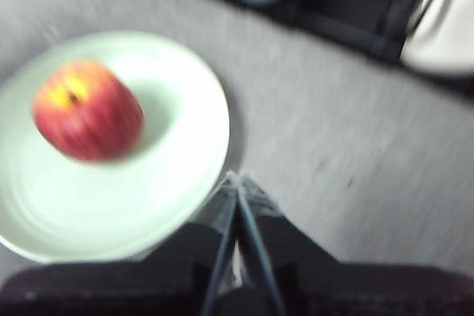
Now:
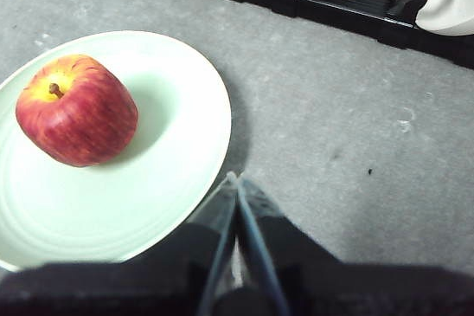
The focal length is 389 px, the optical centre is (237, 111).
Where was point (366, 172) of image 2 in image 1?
[346, 184]
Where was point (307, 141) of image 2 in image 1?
[296, 152]
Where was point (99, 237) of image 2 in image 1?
[105, 229]
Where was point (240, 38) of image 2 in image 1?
[241, 47]
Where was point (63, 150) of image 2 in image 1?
[77, 150]
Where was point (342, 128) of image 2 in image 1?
[329, 142]
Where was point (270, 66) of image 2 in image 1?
[267, 77]
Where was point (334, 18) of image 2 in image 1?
[329, 36]
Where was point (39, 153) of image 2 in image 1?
[48, 146]
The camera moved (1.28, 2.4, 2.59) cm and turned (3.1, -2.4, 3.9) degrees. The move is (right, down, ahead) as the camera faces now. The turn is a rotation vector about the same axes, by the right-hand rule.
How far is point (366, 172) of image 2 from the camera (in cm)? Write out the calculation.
Same point in image 1: (346, 184)
Lens distortion: small
With the camera's turn undone = (346, 184) rotated by (-3.1, 2.4, -3.9) degrees = (371, 199)
Shift in y = 199 - 172 = 27 px
Pixels from centre = 199 - 111 = 88 px
Depth = (focal length · move down - pixels from centre · move ahead) / shift = (389 · 2.4 - 88 · 2.59) / 27 = (933.6 - 227.92) / 27 = 705.68 / 27 = 26.1 cm
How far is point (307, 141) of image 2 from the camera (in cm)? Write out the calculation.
Same point in image 1: (296, 152)
Lens distortion: small
With the camera's turn undone = (296, 152) rotated by (-3.1, 2.4, -3.9) degrees = (317, 169)
Shift in y = 169 - 141 = 28 px
Pixels from centre = 169 - 111 = 58 px
Depth = (focal length · move down - pixels from centre · move ahead) / shift = (389 · 2.4 - 58 · 2.59) / 28 = (933.6 - 150.22) / 28 = 783.38 / 28 = 28.0 cm
